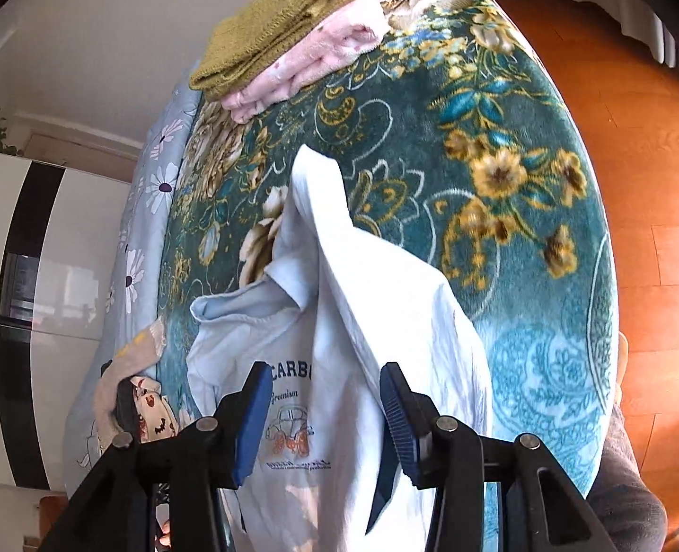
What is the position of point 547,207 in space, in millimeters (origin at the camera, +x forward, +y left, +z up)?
(148, -134, 46)

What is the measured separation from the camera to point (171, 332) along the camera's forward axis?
509mm

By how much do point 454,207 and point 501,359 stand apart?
0.106 m

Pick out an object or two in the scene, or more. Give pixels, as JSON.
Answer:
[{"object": "folded olive knit", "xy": [273, 26]}]

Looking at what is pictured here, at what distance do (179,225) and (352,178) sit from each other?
1.597ft

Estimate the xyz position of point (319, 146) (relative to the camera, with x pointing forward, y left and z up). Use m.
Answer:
(0.291, 0.020, 0.141)

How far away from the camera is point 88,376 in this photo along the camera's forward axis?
0.853 metres

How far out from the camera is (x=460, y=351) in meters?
0.161

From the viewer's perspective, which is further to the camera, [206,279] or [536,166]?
[206,279]

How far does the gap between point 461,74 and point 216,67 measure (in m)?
0.300

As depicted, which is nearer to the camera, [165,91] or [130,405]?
[130,405]

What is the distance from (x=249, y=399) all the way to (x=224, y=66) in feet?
1.297

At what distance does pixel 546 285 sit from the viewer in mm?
143

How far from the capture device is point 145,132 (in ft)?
7.700

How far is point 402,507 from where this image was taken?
0.464 feet

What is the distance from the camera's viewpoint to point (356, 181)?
248 mm

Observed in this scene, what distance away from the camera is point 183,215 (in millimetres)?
566

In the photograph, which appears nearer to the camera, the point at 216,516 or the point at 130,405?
the point at 216,516
